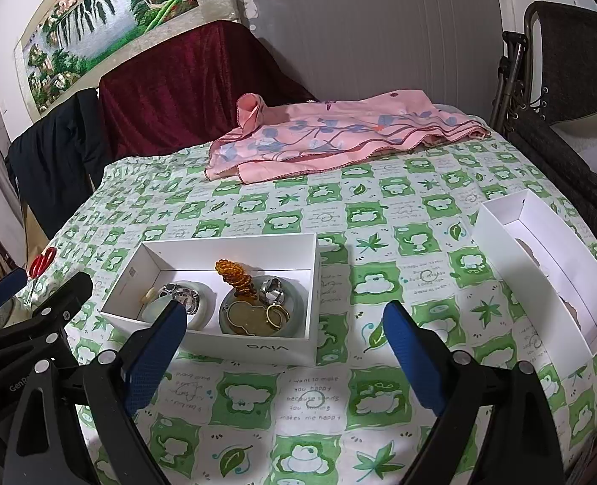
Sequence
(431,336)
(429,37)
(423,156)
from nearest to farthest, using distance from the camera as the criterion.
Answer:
(431,336)
(423,156)
(429,37)

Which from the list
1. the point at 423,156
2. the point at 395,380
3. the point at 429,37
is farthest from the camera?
the point at 429,37

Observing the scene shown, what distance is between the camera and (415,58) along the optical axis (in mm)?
536

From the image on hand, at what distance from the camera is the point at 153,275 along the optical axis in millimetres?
256

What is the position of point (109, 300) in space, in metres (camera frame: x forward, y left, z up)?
(0.188, 0.172, -0.055)

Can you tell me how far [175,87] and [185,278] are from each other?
483mm

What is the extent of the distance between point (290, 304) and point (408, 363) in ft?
0.457

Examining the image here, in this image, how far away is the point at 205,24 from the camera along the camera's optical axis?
0.383m

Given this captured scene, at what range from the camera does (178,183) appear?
1.415ft

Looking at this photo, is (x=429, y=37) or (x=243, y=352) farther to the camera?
(x=429, y=37)

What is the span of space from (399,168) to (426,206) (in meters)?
0.091

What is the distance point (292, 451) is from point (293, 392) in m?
0.044

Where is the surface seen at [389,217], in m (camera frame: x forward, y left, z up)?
(0.273, -0.101, 0.027)

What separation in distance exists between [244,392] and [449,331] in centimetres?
15.9

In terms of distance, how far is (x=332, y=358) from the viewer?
0.173 m

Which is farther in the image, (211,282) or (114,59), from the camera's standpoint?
(114,59)

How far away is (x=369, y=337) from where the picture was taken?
0.180 meters

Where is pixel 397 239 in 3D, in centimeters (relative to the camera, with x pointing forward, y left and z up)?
(24.7, -9.9, 0.3)

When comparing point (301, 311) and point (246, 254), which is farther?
point (246, 254)

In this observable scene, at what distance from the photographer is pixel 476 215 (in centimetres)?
24.8

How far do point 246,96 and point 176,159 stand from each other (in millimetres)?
210

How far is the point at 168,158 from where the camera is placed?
0.537 metres

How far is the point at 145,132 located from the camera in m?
0.543
